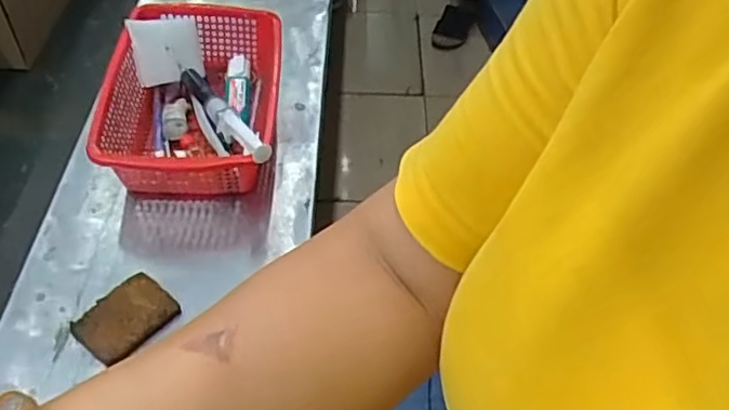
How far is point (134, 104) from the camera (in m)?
0.597
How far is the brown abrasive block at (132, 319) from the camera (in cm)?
50.9
